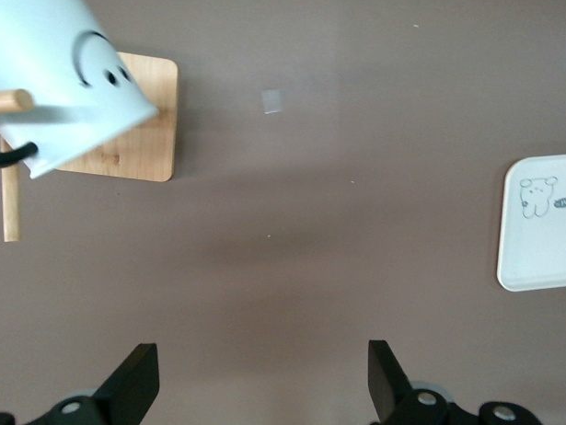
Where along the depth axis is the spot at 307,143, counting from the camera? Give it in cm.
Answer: 50.2
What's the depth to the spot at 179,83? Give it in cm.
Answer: 47.1
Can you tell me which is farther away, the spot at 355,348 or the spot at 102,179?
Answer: spot at 355,348
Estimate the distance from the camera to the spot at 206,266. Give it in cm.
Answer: 53.8
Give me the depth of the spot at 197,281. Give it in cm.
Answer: 54.4
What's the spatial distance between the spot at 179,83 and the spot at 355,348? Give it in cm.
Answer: 48.8
